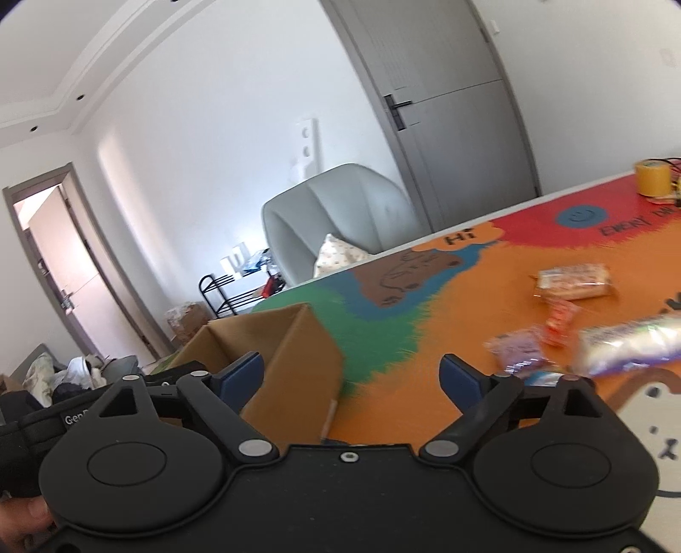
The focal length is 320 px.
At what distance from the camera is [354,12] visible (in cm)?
141.1

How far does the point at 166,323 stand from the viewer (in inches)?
100.11

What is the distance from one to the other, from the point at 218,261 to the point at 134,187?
1000mm

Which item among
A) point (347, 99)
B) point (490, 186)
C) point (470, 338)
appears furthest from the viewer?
point (490, 186)

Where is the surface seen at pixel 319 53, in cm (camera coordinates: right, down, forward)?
(-18.3, -137.5, 156.5)

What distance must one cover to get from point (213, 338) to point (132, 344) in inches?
113.30

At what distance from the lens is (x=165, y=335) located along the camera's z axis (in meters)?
2.546

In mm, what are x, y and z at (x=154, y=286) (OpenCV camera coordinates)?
(-1770, 53, 2497)

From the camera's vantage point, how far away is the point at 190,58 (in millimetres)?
1595

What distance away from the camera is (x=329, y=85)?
5.435 ft

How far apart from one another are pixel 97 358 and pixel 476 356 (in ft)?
6.097

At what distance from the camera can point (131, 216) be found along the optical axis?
2.219m

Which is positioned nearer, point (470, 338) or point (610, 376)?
point (610, 376)

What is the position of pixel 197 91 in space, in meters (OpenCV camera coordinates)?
(-1.039, -1.297, 1.711)

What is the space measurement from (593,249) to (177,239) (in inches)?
102.07

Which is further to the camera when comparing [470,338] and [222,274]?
[222,274]

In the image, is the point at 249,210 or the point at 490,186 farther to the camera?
the point at 249,210

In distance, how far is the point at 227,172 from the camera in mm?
1974

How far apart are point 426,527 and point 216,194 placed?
7.650 ft

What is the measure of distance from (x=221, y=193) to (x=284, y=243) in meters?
1.449

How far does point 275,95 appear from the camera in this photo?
1710 mm

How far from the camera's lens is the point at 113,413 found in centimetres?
6.4

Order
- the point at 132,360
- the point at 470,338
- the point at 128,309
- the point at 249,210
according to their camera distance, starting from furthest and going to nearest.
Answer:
1. the point at 128,309
2. the point at 249,210
3. the point at 132,360
4. the point at 470,338
